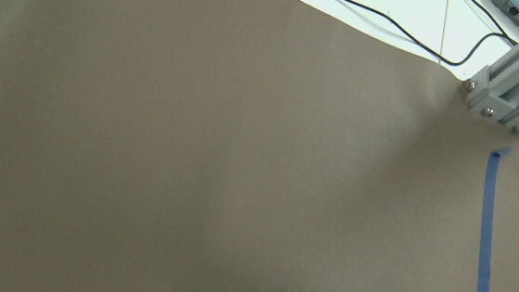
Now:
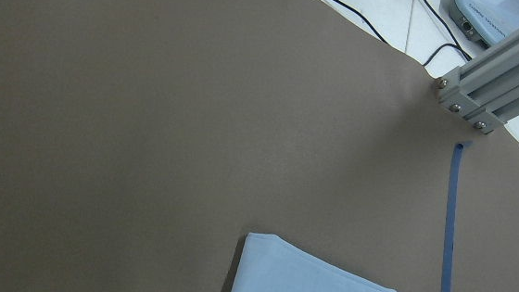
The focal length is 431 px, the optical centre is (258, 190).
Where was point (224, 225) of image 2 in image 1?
[217, 270]
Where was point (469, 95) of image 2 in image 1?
[501, 96]
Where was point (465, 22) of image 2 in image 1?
[511, 7]
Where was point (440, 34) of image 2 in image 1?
[483, 24]
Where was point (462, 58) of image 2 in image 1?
[510, 47]
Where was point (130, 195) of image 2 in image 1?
[115, 246]
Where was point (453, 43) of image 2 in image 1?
[498, 31]
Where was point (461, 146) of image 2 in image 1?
[497, 154]
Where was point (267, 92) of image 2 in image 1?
[264, 121]
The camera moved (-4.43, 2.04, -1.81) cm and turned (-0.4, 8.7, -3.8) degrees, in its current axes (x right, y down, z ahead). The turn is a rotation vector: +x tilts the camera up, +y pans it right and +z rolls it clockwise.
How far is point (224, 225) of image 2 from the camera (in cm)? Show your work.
Same point in image 1: (217, 270)
Lens distortion: small
Corrected for the turn = (217, 270) rotated by (0.4, -8.7, 3.8) degrees = (144, 264)
Parallax in x = 144 - 224 = -80 px
Pixels from centre = 144 - 258 = -114 px
Depth = (focal length × move right - pixels from centre × move ahead) / parallax = (431 × (-4.43) - (-114) × (-1.81)) / (-80) = (-1909.33 - 206.34) / (-80) = -2115.67 / (-80) = 26.4 cm
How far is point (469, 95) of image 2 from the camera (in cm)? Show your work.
Same point in image 1: (501, 96)
Lens distortion: small
Corrected for the turn = (501, 96) rotated by (0.4, -8.7, 3.8) degrees = (427, 113)
Parallax in x = 427 - 469 = -42 px
Pixels from centre = 427 - 258 = 169 px
Depth = (focal length × move right - pixels from centre × move ahead) / parallax = (431 × (-4.43) - 169 × (-1.81)) / (-42) = (-1909.33 - (-305.89)) / (-42) = -1603.44 / (-42) = 38.2 cm
